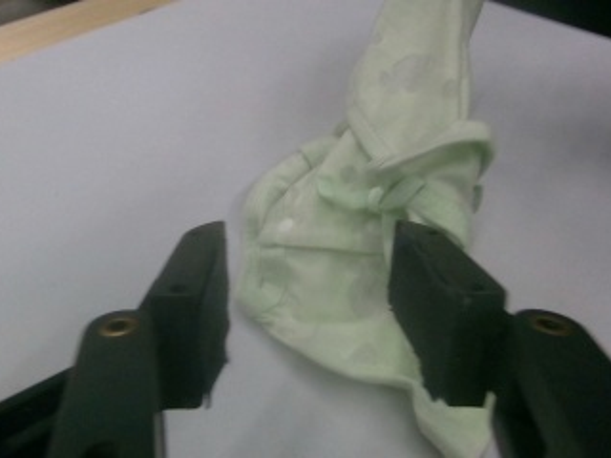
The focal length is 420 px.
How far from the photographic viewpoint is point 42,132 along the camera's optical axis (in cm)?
24.7

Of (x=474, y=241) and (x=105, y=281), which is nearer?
(x=105, y=281)

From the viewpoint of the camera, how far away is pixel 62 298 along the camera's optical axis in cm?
18.0

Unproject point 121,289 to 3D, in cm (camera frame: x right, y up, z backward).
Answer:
(-8.6, -2.8, -18.7)

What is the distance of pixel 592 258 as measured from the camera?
23.6cm

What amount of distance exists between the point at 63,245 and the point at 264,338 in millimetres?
112

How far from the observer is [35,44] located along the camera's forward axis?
34.6cm

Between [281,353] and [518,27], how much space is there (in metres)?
0.402

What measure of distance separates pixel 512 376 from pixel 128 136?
248mm

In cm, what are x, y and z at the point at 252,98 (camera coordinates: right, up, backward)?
(-3.8, 9.3, -29.3)

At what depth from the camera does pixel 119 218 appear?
8.35 inches

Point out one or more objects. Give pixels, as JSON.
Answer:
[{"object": "garment", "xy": [361, 249]}]

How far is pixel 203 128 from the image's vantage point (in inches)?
10.46

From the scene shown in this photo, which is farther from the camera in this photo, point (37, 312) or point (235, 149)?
point (235, 149)

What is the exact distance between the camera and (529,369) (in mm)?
65

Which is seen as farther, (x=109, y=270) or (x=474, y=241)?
(x=474, y=241)

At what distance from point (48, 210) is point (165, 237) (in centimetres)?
6.6

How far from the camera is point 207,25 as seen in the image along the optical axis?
353 mm
